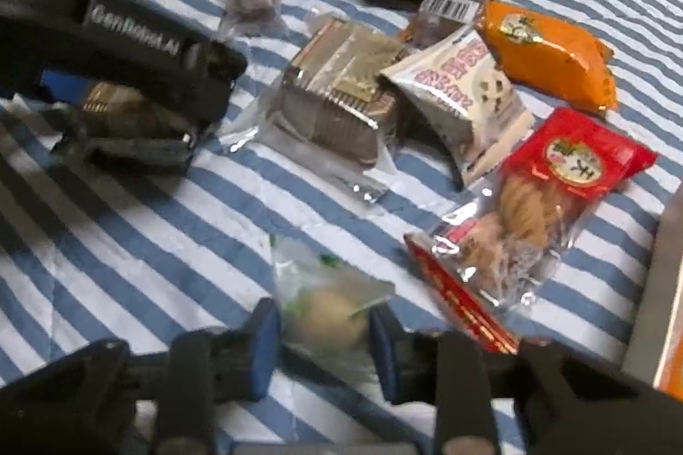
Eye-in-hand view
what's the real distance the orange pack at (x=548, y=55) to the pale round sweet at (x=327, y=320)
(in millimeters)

191

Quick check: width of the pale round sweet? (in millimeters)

20

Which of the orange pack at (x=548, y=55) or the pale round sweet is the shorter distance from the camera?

pale round sweet

